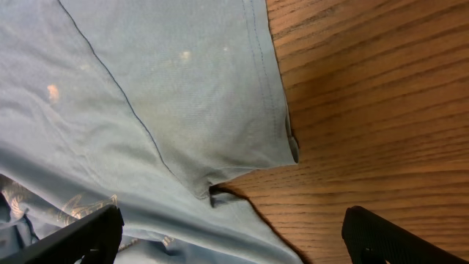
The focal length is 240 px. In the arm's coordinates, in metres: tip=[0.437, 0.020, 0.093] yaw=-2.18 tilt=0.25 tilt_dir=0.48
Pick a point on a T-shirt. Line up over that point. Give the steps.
T-shirt: pixel (143, 116)
Going straight down, the gripper lands at: (261, 138)
Gap right in the picture ≈ -0.104 m
Gap up in the picture ≈ 0.011 m
Picture right, in the arm's axes = (cos(yaw), sin(yaw)) = (cos(-2.18), sin(-2.18)) = (-0.572, -0.820)
Picture up, in the arm's axes = (-sin(yaw), cos(yaw)) = (0.820, -0.572)
Move = gap right × picture right + gap up × picture up = -0.104 × (-0.572, -0.820) + 0.011 × (0.820, -0.572) = (0.069, 0.079) m
Goal = tip + move = (0.437, 0.020) + (0.069, 0.079) = (0.506, 0.099) m
Length of the move = √(0.069² + 0.079²) = 0.105 m
Already lined up (within 0.02 m)? 0.105 ≥ 0.02, so no
